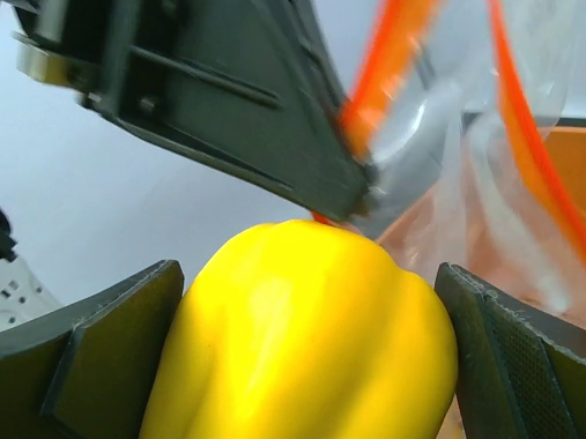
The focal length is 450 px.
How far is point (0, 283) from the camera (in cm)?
37.8
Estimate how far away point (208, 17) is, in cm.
13.0
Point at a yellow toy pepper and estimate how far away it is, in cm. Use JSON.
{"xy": [305, 382], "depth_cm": 8.8}
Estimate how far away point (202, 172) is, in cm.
77.9
